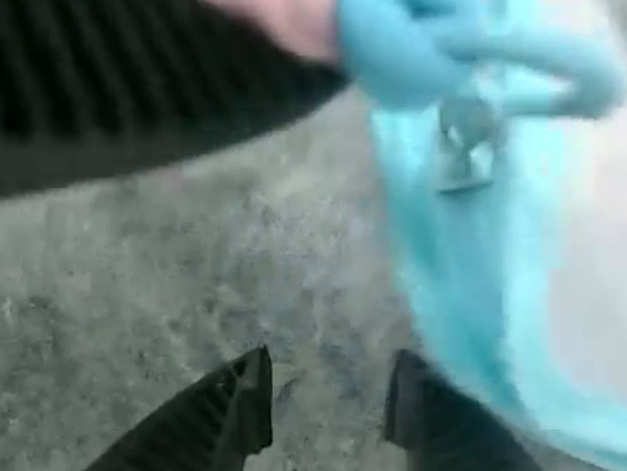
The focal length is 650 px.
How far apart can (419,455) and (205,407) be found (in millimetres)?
38

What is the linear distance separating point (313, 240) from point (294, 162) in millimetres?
30

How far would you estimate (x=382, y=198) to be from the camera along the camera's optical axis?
9.61 inches

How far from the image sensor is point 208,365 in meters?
0.200

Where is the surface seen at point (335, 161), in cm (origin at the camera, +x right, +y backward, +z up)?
(0.8, -24.2, 2.7)

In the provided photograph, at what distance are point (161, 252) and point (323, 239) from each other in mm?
56

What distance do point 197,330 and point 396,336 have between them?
0.070 meters

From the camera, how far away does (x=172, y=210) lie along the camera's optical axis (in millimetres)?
215

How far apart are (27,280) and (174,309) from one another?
4.3cm

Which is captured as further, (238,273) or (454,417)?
(238,273)

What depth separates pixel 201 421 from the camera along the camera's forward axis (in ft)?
0.356

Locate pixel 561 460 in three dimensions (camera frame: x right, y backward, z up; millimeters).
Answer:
(91, -231, -82)

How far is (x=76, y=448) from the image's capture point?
180 millimetres

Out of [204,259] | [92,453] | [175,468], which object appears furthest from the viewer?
[204,259]

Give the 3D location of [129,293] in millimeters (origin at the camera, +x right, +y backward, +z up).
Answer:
(-57, -200, -18)

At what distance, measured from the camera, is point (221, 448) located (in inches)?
4.03

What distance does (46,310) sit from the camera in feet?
0.627

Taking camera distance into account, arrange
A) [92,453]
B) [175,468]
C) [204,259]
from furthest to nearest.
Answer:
[204,259]
[92,453]
[175,468]

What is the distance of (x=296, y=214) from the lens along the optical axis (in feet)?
0.751

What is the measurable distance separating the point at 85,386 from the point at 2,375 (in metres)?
0.022

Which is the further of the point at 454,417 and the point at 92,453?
the point at 92,453

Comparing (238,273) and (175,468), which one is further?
(238,273)

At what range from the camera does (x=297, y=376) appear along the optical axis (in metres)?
0.208
